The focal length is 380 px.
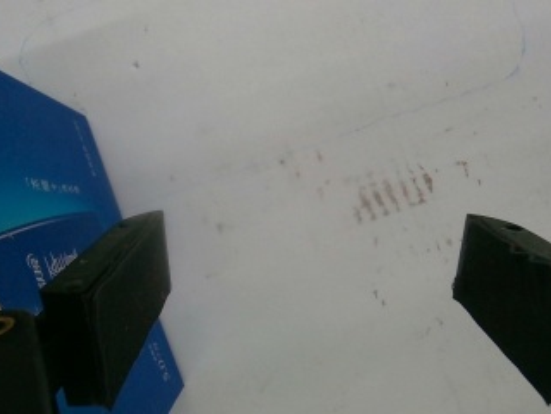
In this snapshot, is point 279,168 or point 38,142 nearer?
point 38,142

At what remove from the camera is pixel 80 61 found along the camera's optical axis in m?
0.318

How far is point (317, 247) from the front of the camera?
0.318 metres

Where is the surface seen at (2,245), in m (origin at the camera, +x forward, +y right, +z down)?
(0.169, -0.125, 0.018)

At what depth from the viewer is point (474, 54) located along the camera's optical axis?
12.56 inches

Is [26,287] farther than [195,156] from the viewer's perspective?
No

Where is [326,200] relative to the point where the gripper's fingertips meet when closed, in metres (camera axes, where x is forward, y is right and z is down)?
(0.204, 0.034, -0.013)

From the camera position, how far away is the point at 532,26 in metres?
0.319

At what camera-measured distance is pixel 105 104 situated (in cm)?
31.8

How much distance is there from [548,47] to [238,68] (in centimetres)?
26.6

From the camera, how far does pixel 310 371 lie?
31.8cm

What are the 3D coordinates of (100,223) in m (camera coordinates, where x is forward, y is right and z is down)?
(0.273, -0.128, 0.012)

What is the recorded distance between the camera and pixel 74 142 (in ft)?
0.916

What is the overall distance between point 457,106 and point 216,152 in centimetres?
20.9

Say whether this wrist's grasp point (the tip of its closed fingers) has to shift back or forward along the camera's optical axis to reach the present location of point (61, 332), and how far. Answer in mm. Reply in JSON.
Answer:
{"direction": "back", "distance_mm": 48}

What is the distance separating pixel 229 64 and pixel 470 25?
210 mm

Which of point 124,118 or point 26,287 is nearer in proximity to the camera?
point 26,287

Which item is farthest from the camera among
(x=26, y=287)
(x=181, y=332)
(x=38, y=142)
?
(x=181, y=332)

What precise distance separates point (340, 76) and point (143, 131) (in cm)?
17.4

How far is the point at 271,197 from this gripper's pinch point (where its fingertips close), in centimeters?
20.5

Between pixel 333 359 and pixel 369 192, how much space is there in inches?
5.73

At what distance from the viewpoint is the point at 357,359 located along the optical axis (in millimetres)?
318

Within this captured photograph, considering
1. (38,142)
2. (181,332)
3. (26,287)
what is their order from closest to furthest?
(26,287), (38,142), (181,332)

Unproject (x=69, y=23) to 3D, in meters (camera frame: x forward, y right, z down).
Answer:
(0.319, -0.177, -0.158)

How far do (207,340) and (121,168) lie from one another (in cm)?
16.4

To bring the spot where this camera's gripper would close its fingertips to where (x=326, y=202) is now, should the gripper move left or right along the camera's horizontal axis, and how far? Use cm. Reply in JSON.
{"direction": "right", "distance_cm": 3.4}

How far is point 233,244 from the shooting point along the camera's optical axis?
0.317 meters
